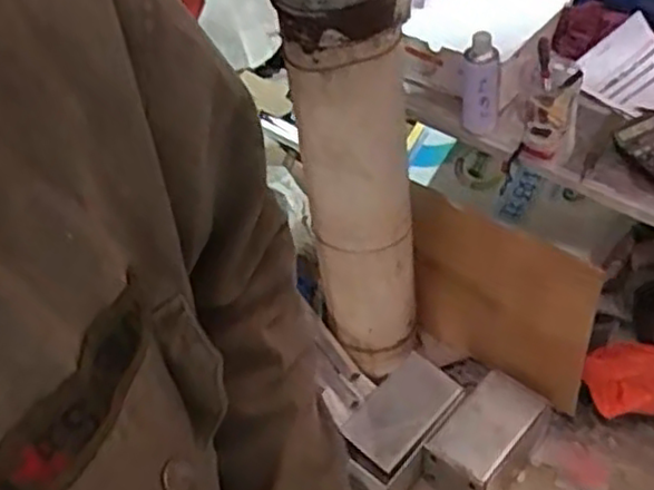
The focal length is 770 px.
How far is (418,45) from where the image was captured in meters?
1.42

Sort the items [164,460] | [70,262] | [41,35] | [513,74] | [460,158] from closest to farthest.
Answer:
[41,35], [70,262], [164,460], [513,74], [460,158]

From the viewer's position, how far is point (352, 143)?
4.245ft

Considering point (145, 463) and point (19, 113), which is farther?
point (145, 463)

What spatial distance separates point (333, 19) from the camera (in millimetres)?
1150

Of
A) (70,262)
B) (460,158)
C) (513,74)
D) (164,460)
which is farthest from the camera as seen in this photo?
(460,158)

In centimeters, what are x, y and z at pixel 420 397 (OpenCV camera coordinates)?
(17.9, 29.0, 147.2)

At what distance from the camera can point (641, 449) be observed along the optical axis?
4.822 ft

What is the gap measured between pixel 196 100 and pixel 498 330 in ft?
4.35

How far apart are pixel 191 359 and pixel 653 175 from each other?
109.3 cm

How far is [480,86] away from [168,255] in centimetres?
105.4

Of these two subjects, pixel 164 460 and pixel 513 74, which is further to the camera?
pixel 513 74

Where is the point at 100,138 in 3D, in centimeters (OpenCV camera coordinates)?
(-7.6, -3.6, 26.3)

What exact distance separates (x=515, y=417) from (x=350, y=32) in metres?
0.77

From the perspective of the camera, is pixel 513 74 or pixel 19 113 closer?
pixel 19 113

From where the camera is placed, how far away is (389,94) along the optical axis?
1245 millimetres

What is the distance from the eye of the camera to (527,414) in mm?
1447

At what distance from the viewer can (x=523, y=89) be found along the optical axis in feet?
4.50

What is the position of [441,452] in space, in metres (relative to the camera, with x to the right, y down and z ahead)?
(0.209, 0.379, 1.405)

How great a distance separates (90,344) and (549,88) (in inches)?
46.61

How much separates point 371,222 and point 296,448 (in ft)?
3.13

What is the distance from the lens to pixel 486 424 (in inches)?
56.37

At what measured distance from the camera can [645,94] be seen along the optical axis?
1.33 m
